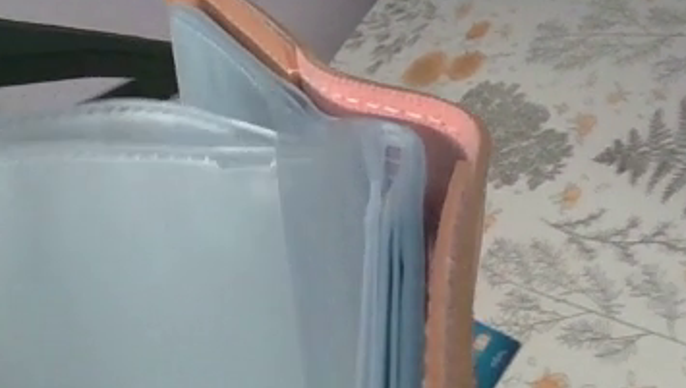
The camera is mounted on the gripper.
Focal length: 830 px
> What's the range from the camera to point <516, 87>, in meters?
0.617
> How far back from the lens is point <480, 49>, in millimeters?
670
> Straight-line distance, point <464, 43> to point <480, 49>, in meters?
0.020
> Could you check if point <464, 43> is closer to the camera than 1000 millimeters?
yep
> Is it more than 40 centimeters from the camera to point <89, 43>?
nope
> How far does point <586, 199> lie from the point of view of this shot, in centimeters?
51.9
